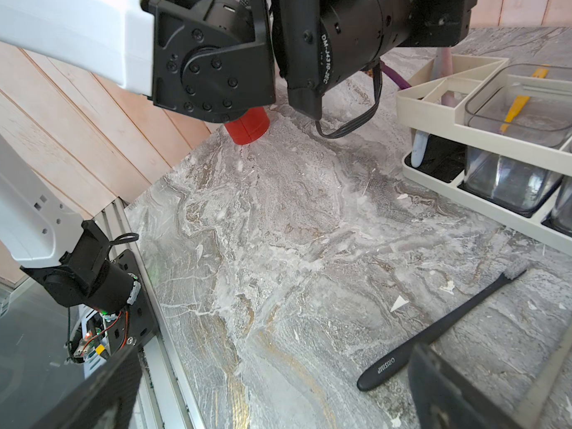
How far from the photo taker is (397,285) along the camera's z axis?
0.994 ft

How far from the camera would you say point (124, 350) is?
0.292 ft

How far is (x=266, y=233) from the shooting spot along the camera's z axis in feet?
1.375

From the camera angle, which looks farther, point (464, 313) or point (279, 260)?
point (279, 260)

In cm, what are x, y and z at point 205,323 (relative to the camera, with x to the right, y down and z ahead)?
(-10.7, 13.3, 36.7)

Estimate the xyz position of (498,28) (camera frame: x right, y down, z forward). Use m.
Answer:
(0.373, -0.307, 0.493)

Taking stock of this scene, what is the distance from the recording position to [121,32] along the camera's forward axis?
6.19 inches

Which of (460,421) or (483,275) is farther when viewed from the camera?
(483,275)

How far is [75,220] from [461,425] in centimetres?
40.8

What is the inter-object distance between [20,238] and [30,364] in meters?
0.285

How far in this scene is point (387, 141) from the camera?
0.434m

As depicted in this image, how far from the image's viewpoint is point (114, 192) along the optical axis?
0.665 meters

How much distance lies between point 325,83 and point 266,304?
0.257m

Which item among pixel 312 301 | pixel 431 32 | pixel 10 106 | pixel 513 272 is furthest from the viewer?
pixel 10 106

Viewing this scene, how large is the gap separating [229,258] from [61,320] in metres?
0.333

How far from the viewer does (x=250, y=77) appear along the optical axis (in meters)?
0.169

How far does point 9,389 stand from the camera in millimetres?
432

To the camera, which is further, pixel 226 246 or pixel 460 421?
pixel 226 246

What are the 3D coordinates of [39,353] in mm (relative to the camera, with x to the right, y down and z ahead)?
(-410, 215, 453)

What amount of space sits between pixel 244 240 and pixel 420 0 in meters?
0.337

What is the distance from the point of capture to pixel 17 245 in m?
0.297

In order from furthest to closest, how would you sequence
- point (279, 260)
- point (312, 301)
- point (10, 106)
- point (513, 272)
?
point (10, 106), point (279, 260), point (312, 301), point (513, 272)

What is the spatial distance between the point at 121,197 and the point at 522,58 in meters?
0.831
